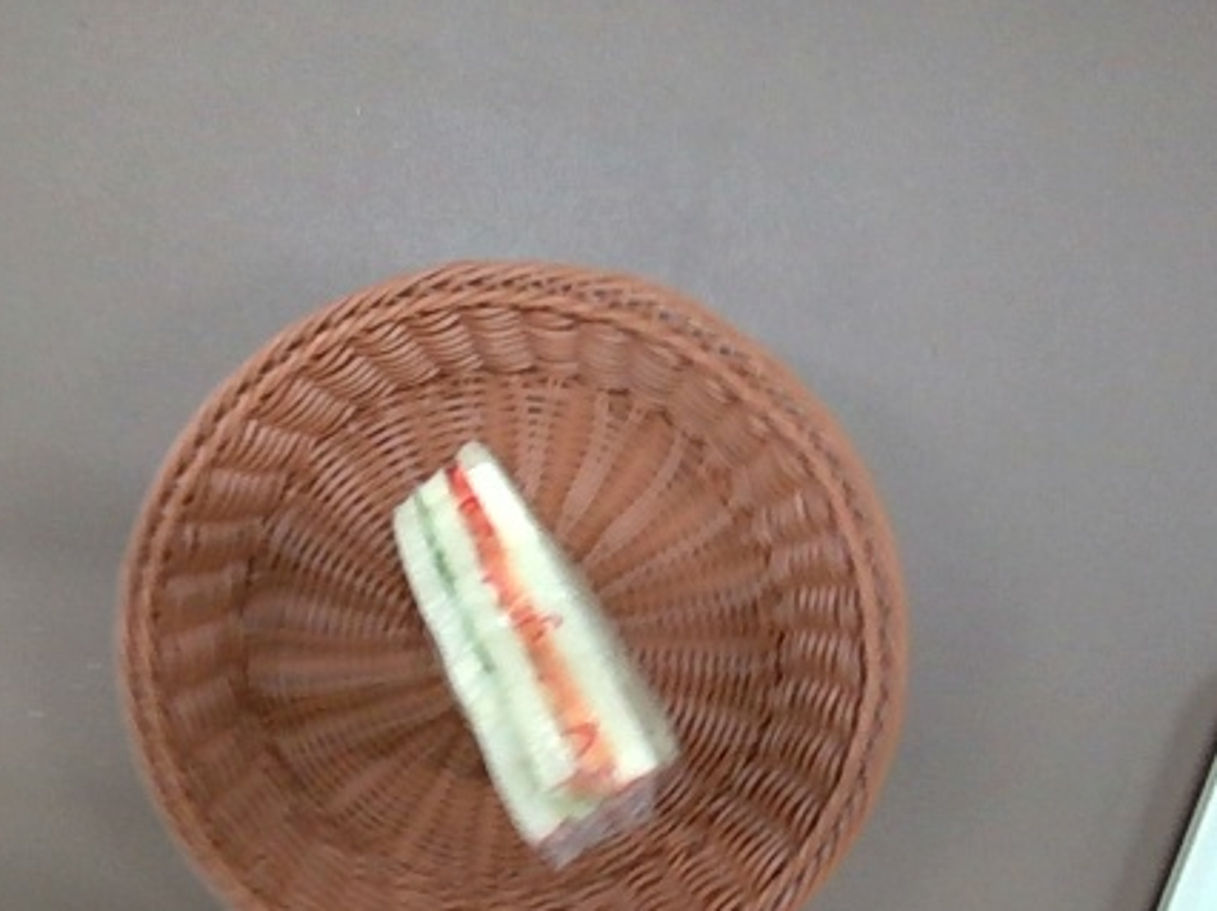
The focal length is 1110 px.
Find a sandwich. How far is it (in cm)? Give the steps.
Position in the image: (529, 663)
Edges: (451, 690), (599, 609)
Apparent size = √((599 − 451)² + (690 − 609)²) = 169 px
Real size ≈ 5.7 cm
Depth = focal length × real size ÷ apparent size = 1110 × 5.7 ÷ 169 = 37.4 cm
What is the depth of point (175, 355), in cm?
44.8
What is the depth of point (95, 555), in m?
0.468
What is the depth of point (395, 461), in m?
0.439
